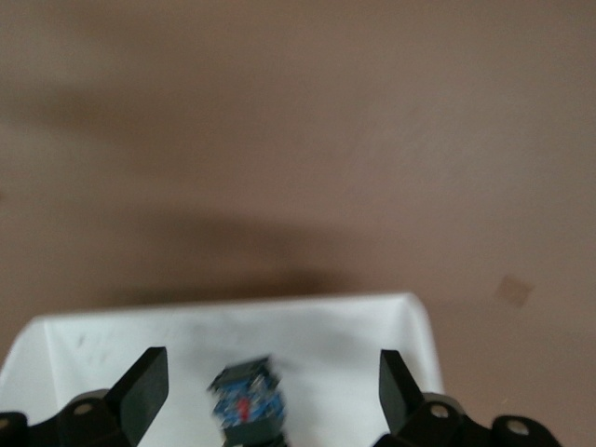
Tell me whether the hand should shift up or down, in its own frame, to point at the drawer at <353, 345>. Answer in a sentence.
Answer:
In the gripper's frame, the vertical direction toward the drawer at <353, 345> is down.
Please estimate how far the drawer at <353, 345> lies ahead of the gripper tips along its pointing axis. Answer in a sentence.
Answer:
Along the tool axis, the drawer at <353, 345> sits beyond the tool tip by 73 millimetres.
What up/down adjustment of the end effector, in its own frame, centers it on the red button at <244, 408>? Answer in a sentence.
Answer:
The gripper's vertical error to the red button at <244, 408>, expressed in its own frame, is 60 millimetres down.
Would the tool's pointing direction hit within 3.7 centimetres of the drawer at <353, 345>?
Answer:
No.
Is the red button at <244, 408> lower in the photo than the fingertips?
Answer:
Yes.
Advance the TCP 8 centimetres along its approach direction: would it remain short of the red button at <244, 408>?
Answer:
No.
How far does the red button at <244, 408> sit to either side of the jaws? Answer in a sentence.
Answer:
The side-to-side move that centers the gripper on the red button at <244, 408> is 23 millimetres to the left.
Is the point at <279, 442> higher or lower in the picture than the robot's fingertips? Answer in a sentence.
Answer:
The point at <279, 442> is lower in the picture.
